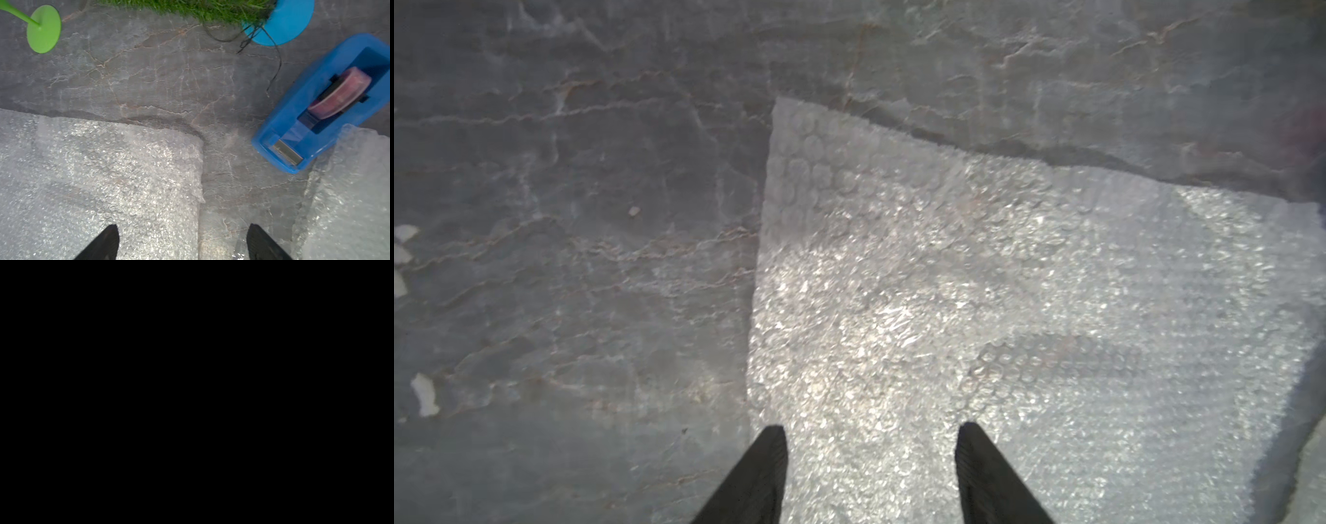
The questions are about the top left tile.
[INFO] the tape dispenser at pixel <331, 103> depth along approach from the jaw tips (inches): 2.6
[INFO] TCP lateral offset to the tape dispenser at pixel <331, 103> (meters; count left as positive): -0.117
